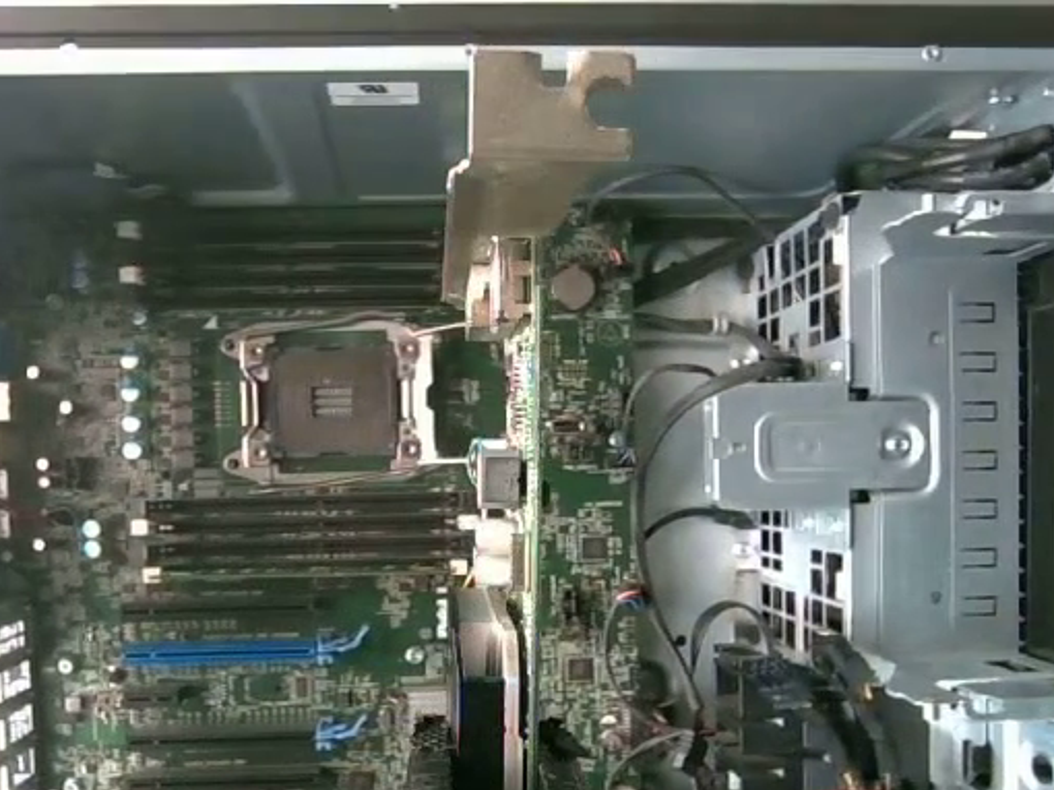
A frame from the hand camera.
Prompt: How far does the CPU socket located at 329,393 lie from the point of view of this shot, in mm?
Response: Looking through the camera, the CPU socket located at 329,393 is about 381 millimetres away.

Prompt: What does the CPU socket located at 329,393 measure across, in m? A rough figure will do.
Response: The CPU socket located at 329,393 measures 0.08 metres across.

